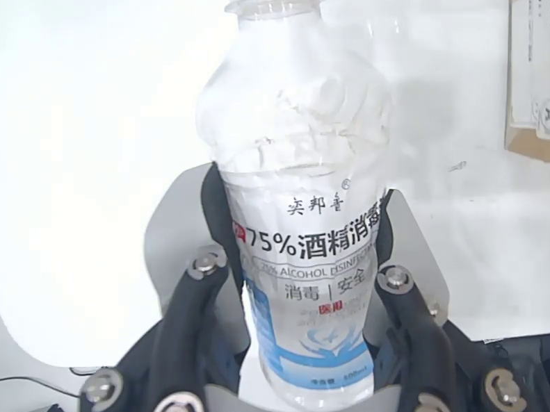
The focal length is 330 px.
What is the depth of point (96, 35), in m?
0.23
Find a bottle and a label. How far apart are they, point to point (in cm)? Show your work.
Bottle: pixel (292, 111), depth ≈ 9.1 cm
Label: pixel (307, 233), depth ≈ 10.4 cm
Offset across the image ≈ 3.5 cm
Depth offset = 10.4 - 9.1 = 1.3 cm
Total distance = sqrt(offset across the image^2 + depth offset^2) = sqrt(3.5^2 + 1.3^2) = 3.7 cm
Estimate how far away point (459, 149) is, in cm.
23.1
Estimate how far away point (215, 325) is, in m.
0.09
